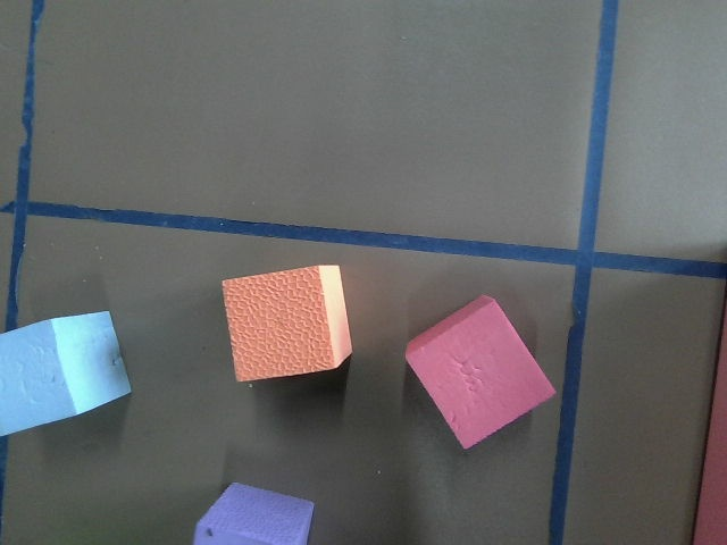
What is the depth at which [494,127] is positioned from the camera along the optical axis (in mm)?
344

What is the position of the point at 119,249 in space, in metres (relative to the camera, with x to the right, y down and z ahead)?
(-0.176, -0.016, 0.378)

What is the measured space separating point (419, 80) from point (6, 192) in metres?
0.31

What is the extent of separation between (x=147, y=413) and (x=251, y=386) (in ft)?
0.27

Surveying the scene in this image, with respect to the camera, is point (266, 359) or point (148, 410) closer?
point (266, 359)

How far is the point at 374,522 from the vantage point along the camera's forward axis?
358 millimetres

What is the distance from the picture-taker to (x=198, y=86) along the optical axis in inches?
14.51

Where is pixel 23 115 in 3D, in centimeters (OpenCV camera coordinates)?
(-25.2, -11.5, 38.5)

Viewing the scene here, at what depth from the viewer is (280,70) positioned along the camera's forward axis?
361 mm

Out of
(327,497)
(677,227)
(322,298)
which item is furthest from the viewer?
(327,497)

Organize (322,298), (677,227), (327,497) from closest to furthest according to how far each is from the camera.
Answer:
(322,298)
(677,227)
(327,497)

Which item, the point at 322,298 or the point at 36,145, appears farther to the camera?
the point at 36,145

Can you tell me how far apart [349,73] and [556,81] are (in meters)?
0.14

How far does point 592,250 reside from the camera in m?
0.34

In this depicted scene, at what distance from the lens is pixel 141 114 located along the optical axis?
37.4 cm

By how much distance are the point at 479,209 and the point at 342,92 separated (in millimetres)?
122

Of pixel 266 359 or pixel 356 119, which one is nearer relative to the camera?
pixel 266 359

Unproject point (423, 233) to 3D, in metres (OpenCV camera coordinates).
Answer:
(0.039, -0.025, 0.351)

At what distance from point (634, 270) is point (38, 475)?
445 millimetres

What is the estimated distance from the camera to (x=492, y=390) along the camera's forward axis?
0.952ft

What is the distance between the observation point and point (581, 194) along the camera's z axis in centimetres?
33.8

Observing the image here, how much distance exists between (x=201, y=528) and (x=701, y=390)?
0.32 meters

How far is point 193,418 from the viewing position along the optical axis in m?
0.37
